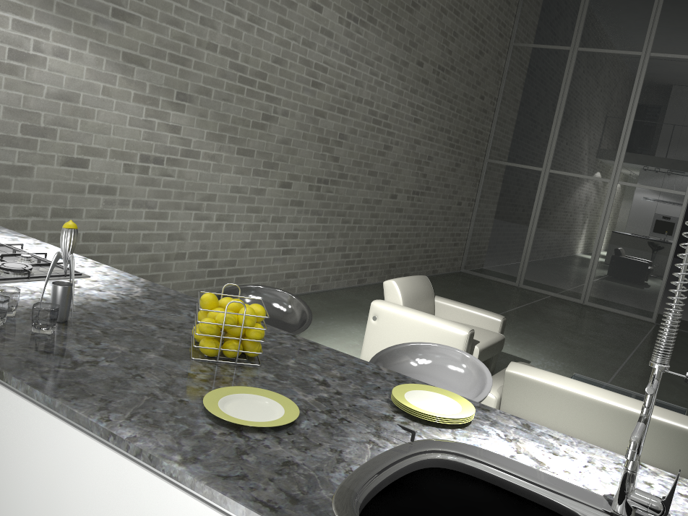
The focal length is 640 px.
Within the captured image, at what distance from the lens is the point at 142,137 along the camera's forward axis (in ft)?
15.9

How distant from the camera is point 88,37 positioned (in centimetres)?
427

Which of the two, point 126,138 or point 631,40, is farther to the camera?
point 631,40

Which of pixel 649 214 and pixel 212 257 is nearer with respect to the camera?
pixel 212 257

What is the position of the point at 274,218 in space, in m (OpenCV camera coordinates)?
(-0.70, -0.40, 6.46)

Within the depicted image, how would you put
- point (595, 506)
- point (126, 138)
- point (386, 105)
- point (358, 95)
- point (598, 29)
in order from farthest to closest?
point (598, 29) → point (386, 105) → point (358, 95) → point (126, 138) → point (595, 506)

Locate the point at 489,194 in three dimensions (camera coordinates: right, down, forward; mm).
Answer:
(2528, -1098, 11116)

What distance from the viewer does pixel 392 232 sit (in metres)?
8.78

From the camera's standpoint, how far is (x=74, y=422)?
1293 mm

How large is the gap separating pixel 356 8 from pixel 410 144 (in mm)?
2275

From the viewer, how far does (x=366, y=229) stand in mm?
8151

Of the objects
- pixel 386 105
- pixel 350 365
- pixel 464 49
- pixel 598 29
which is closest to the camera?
pixel 350 365

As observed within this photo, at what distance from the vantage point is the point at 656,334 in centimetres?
890

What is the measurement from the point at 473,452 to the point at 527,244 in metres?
9.79

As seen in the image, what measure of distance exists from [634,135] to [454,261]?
11.3 feet

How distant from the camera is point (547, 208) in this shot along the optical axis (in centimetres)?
1062

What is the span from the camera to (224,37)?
209 inches

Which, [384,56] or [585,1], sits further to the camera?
[585,1]

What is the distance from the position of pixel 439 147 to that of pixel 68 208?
242 inches

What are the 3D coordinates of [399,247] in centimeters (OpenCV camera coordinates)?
(78, -15, 909)

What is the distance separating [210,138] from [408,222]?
4278 mm

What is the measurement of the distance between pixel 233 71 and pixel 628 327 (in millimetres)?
6626

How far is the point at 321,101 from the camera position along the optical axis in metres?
6.67
